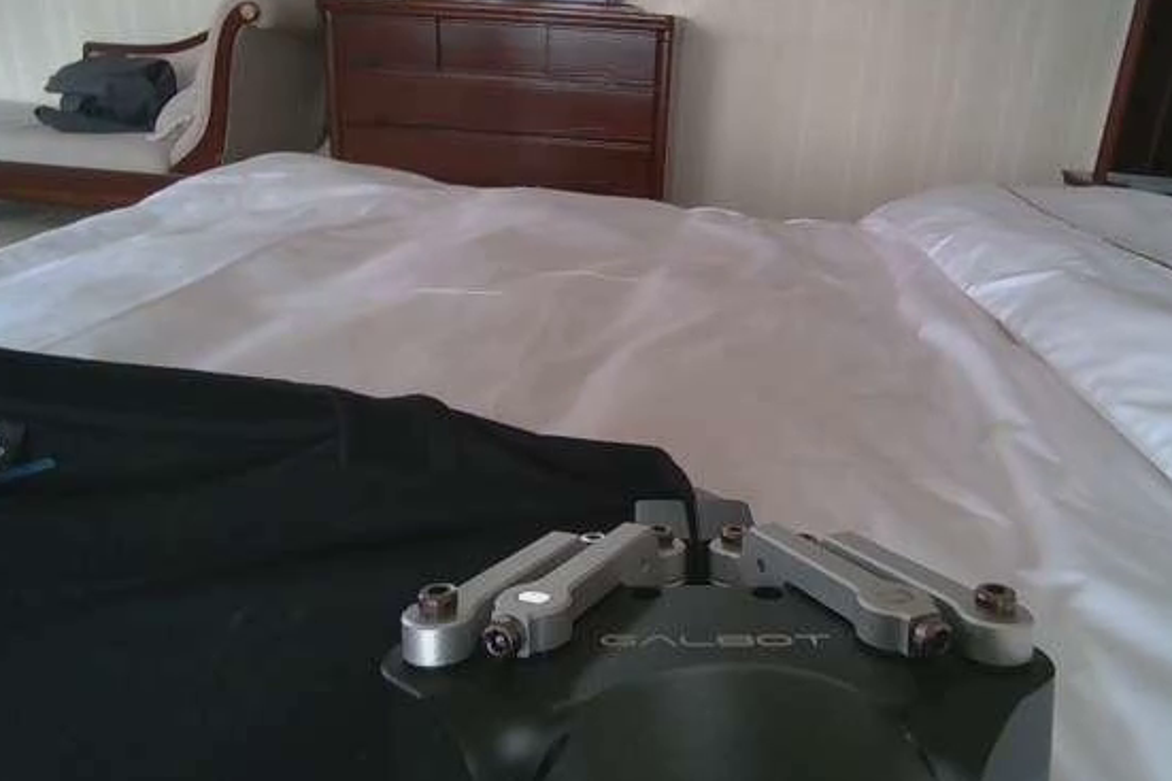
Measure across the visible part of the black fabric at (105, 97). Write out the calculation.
Real span ≈ 25.4 cm
Opposite edges: (105, 56), (105, 130)
Span in the image = 130 - 56 = 74 px
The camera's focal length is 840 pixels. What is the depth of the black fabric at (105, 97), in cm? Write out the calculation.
Depth = focal length · real span / span in the image = 840 · 25.4 / 74 = 288.3 cm
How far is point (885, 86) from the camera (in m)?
3.04
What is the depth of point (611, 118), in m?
2.71
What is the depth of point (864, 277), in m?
0.98
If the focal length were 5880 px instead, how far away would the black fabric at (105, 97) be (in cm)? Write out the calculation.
Depth = focal length · real span / span in the image = 5880 · 25.4 / 74 = 2018.3 cm
